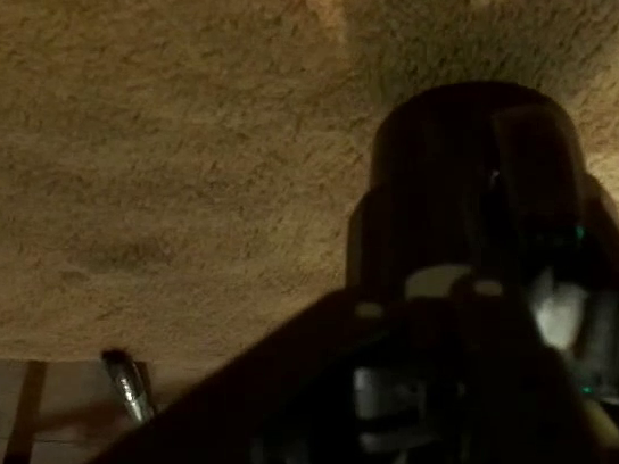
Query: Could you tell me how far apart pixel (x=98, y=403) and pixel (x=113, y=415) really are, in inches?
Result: about 1.0 in
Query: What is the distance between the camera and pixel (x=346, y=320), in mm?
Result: about 119 mm
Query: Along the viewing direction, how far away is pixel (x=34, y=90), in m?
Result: about 0.246 m
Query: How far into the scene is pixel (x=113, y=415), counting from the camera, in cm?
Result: about 51.2 cm
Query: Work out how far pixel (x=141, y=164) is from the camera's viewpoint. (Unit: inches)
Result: about 10.9 in
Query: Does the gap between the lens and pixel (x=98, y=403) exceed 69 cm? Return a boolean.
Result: false
